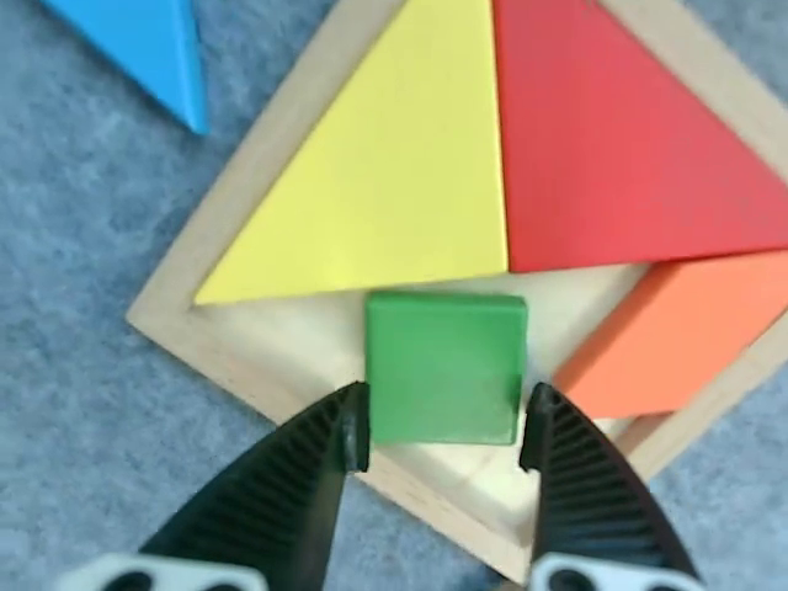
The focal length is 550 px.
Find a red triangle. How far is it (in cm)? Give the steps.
Position in the image: (615, 134)
Endpoints: (635, 40), (651, 261)
Size in pixels = √((651 - 635)² + (261 - 40)²) = 222 px
True size ≈ 4.3 cm
Distance = focal length × true size / size in pixels = 550 × 4.3 / 222 = 10.7 cm
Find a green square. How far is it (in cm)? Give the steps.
Position in the image: (446, 367)
Endpoints: (366, 368), (525, 368)
Size in pixels = 525 - 366 = 159 px
True size ≈ 3.6 cm
Distance = focal length × true size / size in pixels = 550 × 3.6 / 159 = 12.5 cm
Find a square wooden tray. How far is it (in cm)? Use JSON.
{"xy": [233, 360], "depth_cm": 12.6}
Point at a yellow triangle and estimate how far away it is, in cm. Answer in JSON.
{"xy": [395, 185], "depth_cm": 11.2}
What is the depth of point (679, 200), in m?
0.112
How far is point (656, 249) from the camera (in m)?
0.115
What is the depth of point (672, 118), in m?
0.108
